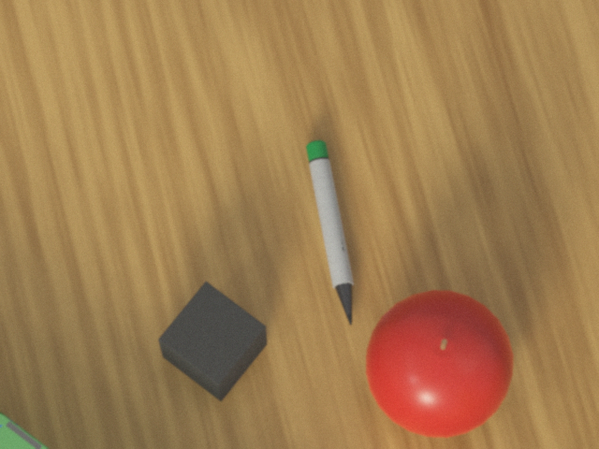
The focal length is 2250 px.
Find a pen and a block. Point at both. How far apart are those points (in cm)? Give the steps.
Pen: at (330, 224), depth ≈ 110.0 cm
Block: at (213, 340), depth ≈ 105.6 cm
Gap in the image plane ≈ 7.8 cm
Depth gap = 110.0 - 105.6 = 4.4 cm
Straight-line distance = √(gap in the image plane² + depth gap²) = √(7.8² + 4.4²) = 9.0 cm
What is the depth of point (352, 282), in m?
1.094
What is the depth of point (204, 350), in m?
1.055
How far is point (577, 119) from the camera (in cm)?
112.6
